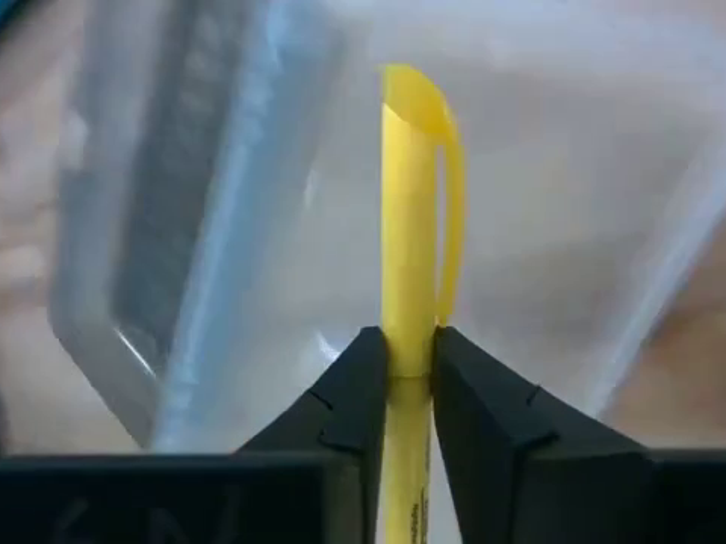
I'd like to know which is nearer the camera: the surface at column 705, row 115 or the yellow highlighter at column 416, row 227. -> The yellow highlighter at column 416, row 227
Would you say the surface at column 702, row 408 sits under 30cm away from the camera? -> Yes
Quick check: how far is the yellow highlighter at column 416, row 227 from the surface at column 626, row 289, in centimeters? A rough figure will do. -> 7cm
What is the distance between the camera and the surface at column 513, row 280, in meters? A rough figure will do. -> 0.15m
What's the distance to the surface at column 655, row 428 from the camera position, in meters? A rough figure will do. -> 0.13m
